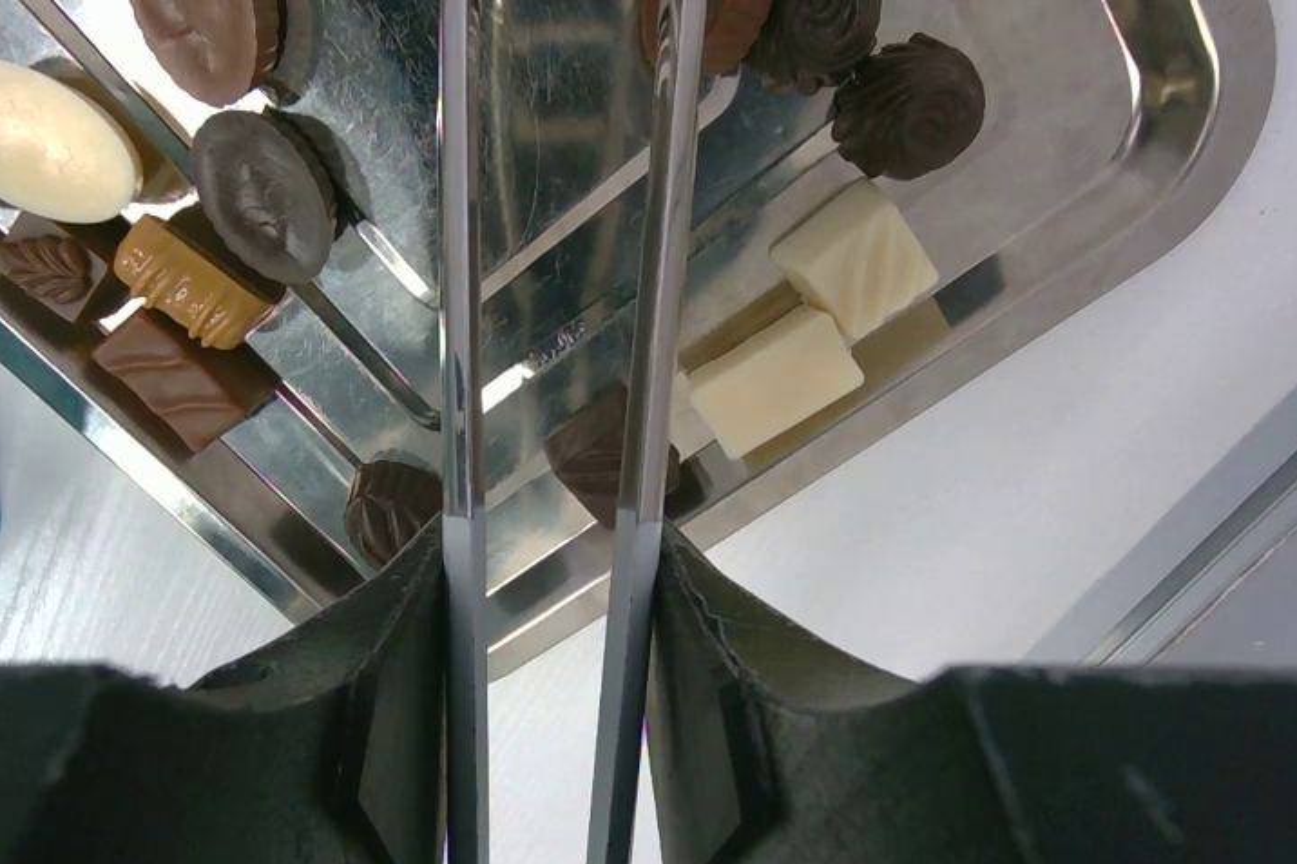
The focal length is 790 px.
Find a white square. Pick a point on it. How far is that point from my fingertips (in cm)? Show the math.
Where the fingertips would meet: pixel (551, 526), depth: about 15.0 cm
White square: pixel (855, 258), depth: about 16.8 cm
Forward = object depth - fingertip depth = 16.8 - 15.0 = 1.8 cm
Right of the fingertips: about 6.5 cm
Down from the fingertips: about -5.5 cm
Total distance = sqrt(forward^2 + right^2 + down^2) = sqrt(1.8^2 + 6.5^2 + (-5.5)^2) = 8.7 cm
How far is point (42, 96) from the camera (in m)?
0.153
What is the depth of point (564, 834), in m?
0.266
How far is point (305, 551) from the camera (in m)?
0.212
